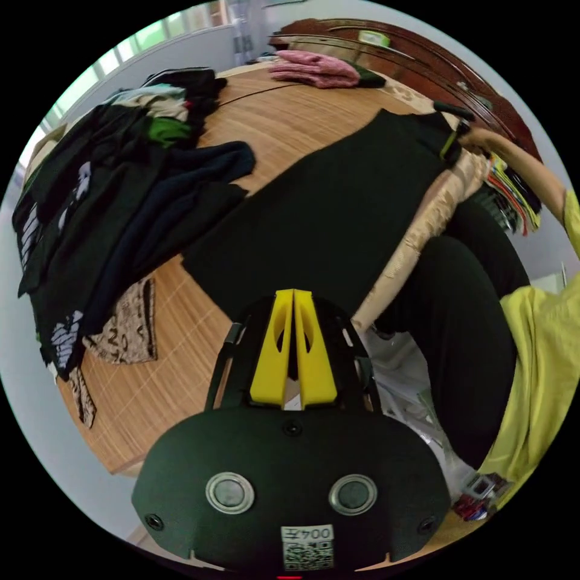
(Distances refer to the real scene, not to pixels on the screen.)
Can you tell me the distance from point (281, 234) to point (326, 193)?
0.163 metres

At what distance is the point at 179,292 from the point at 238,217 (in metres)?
0.223

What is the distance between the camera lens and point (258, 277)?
343mm

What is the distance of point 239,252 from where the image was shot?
1.133ft

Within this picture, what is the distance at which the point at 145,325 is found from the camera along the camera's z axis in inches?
12.42

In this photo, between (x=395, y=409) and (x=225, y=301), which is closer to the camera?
(x=225, y=301)

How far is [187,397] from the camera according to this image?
0.310 metres

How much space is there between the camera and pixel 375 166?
1.314 ft

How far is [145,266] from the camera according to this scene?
333 millimetres

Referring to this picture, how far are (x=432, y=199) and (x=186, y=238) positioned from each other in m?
0.747

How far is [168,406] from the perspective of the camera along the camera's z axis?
304mm

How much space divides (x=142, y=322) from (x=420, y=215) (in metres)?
0.812

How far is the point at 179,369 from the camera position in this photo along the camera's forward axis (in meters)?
0.321

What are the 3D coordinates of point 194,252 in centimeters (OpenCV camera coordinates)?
(-21.9, -9.8, 34.1)

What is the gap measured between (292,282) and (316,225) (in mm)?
144

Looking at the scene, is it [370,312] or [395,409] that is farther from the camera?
[395,409]

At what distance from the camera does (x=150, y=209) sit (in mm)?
285

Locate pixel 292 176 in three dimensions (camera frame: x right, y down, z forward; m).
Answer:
(0.001, -0.307, 0.379)

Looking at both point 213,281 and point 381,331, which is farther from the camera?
point 381,331

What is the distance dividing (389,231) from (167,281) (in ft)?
1.860

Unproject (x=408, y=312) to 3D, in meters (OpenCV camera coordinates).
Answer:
(0.388, 0.054, 0.487)
